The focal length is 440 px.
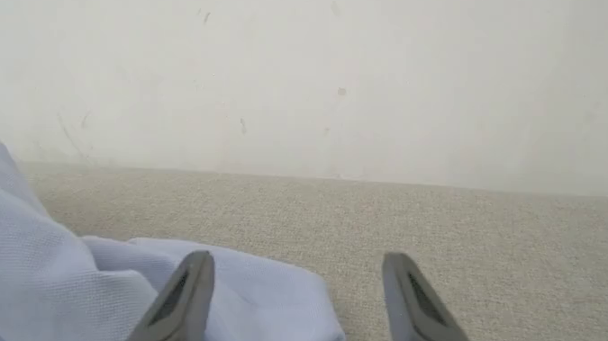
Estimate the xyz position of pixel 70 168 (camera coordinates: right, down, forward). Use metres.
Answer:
(-0.241, -0.002, 0.457)

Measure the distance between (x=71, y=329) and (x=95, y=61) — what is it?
0.502 meters

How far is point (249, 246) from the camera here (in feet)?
0.987

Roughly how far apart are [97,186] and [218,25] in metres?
0.234

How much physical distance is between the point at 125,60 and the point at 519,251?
49.4 cm

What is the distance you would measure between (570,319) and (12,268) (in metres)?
0.269

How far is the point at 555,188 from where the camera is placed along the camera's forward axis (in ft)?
1.748

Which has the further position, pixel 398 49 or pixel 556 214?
pixel 398 49

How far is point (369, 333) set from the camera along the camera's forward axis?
0.747 ft

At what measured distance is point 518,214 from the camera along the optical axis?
35.7cm

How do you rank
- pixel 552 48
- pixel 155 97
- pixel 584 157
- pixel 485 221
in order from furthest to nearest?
1. pixel 155 97
2. pixel 584 157
3. pixel 552 48
4. pixel 485 221

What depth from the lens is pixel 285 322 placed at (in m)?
0.200

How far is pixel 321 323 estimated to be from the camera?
19.7cm

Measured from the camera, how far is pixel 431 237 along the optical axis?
0.314 meters

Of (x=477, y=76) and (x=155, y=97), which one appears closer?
(x=477, y=76)

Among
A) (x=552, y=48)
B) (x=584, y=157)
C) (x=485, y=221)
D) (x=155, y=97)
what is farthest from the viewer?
(x=155, y=97)

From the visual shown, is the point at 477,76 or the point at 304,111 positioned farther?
the point at 304,111

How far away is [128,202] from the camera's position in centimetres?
36.9

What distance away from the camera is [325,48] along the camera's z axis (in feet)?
1.672

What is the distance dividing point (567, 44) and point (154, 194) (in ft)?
1.409

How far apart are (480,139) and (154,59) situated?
15.86 inches

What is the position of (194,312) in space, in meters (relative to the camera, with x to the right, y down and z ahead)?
(-0.023, 0.029, 0.090)

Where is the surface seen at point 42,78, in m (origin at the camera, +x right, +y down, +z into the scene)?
(-0.352, -0.123, 0.602)
